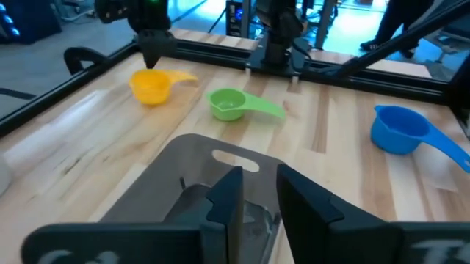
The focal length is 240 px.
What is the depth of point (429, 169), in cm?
34.8
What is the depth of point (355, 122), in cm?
43.7
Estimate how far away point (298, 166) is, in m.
0.348
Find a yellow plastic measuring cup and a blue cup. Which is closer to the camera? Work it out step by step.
Yellow plastic measuring cup: at (152, 81), depth ≈ 47.5 cm
Blue cup: at (395, 135), depth ≈ 35.2 cm
Comparison: 35.2 < 47.5
Closer to the camera: blue cup
